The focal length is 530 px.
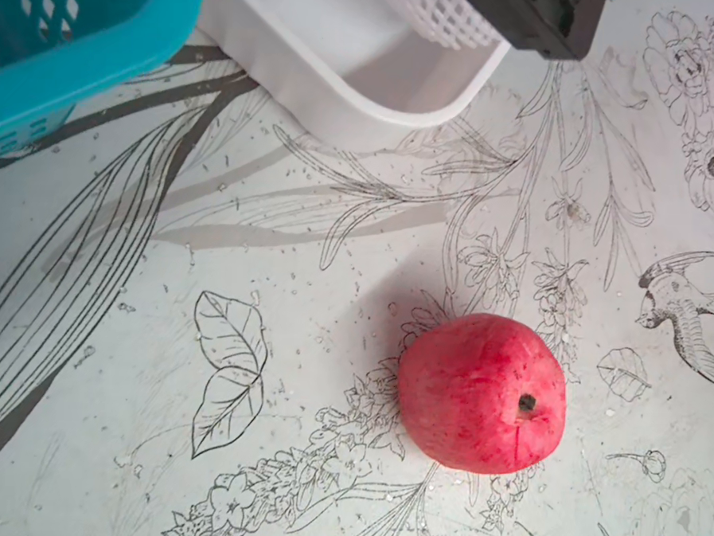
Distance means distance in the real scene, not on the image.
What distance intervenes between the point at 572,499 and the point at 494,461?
116 mm

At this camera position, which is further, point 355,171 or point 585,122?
point 585,122

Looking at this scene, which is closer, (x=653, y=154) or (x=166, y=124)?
(x=166, y=124)

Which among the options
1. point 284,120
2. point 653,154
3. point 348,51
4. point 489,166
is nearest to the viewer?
point 284,120

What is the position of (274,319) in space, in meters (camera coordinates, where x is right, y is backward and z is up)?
(-0.037, -0.260, -0.023)

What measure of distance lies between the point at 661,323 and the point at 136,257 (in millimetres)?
330

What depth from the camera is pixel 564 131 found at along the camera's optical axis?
0.354 meters

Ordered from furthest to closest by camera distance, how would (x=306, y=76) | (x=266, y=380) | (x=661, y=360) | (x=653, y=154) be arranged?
(x=653, y=154)
(x=661, y=360)
(x=266, y=380)
(x=306, y=76)

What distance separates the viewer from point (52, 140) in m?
0.243

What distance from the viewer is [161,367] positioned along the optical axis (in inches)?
9.46

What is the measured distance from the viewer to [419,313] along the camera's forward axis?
287 millimetres

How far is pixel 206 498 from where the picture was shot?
0.236 meters

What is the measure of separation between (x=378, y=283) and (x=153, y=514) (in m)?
0.136

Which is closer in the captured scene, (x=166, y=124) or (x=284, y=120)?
(x=166, y=124)

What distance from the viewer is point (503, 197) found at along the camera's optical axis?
0.323 meters

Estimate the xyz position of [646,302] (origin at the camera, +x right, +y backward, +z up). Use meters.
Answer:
(0.206, -0.352, -0.023)

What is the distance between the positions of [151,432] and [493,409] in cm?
14.0

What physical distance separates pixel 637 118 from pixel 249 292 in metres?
0.317

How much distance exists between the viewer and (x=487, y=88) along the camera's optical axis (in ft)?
1.102

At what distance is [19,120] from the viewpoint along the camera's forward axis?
0.142 metres

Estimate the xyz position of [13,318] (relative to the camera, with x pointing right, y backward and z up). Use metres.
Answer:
(-0.128, -0.226, -0.018)

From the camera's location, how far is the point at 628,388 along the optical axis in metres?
0.330

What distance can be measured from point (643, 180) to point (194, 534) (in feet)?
1.164
